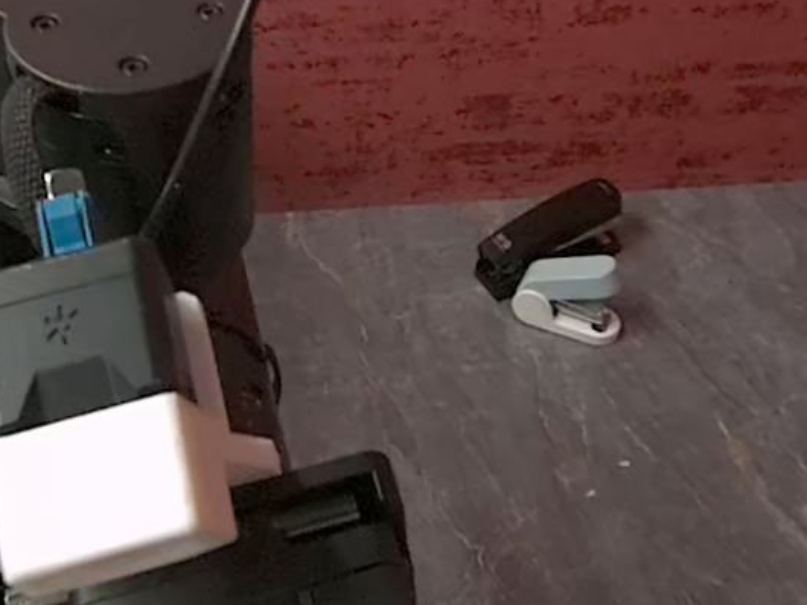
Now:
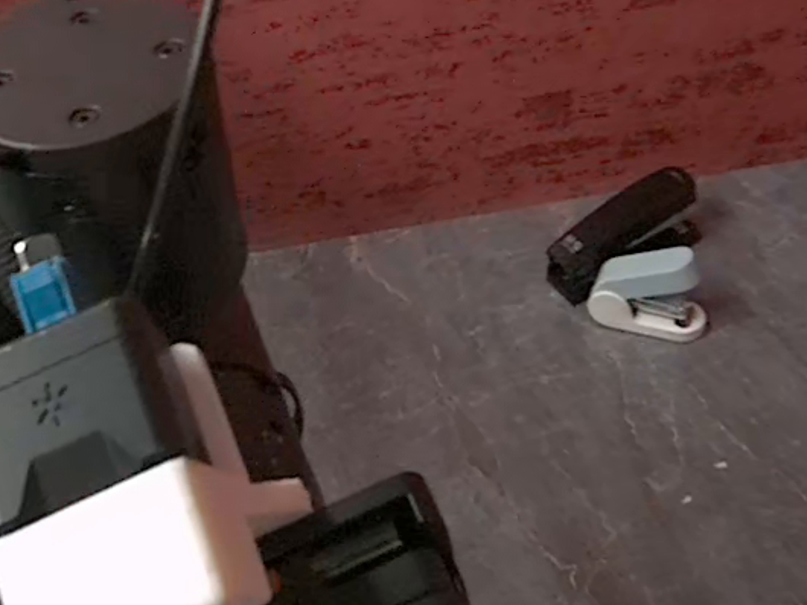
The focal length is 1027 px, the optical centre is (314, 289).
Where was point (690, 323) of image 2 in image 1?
[605, 329]
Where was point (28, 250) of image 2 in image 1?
[55, 182]
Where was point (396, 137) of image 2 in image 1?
[340, 121]
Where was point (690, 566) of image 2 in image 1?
[590, 554]
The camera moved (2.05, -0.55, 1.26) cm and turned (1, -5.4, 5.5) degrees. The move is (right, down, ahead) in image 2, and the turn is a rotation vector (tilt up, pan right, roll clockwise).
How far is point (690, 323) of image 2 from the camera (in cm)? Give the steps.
In image 1: (605, 329)
Lens distortion: small
With the camera's turn undone = (605, 329) rotated by (-1, 5.4, -5.5) degrees = (716, 315)
Parallax in x = 716 − 690 = 26 px
Pixels from centre = 716 − 314 = 402 px
Depth = (focal length × move right − pixels from centre × move ahead) ÷ parallax = (1027 × 2.05 − 402 × 1.26) ÷ 26 = (2105.35 − 506.52) ÷ 26 = 1598.83 ÷ 26 = 61.5 cm
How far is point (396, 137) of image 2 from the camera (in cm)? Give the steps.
In image 1: (340, 121)
Lens distortion: small, but non-square pixels can throw off triangulation
Depth ≈ 76.4 cm
